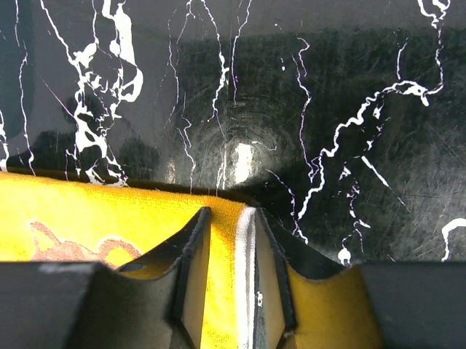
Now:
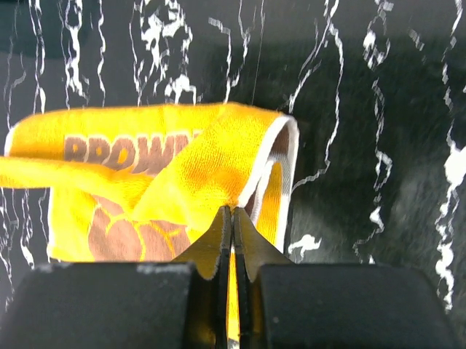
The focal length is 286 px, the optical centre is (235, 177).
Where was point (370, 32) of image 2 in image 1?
[345, 247]
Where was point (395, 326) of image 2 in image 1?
on the gripper
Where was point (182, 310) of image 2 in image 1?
on the gripper
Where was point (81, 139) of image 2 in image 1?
hidden
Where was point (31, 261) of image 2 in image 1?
out of view
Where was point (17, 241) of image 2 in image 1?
out of view
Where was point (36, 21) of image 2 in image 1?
out of view
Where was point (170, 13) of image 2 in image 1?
[110, 170]
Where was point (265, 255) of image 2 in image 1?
on the gripper
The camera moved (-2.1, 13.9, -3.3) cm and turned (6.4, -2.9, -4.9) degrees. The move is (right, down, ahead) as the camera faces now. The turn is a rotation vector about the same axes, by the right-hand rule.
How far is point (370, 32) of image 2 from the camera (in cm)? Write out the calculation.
Same point in image 1: (345, 247)
Lens distortion: small
Corrected for the turn = (345, 247) rotated by (-6.4, 2.9, 4.9) degrees = (358, 294)
Disparity in y = 294 − 32 = 262 px
Pixels from centre = 294 − 177 = 117 px
Depth = (focal length × move down − pixels from centre × move ahead) / disparity = (286 × 13.9 − 117 × (-3.3)) / 262 = (3975.4 − (-386.1)) / 262 = 4361.5 / 262 = 16.6 cm
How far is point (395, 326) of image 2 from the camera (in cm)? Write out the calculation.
Same point in image 1: it moves with the camera, so can't triangulate
Depth ≈ 3.0 cm
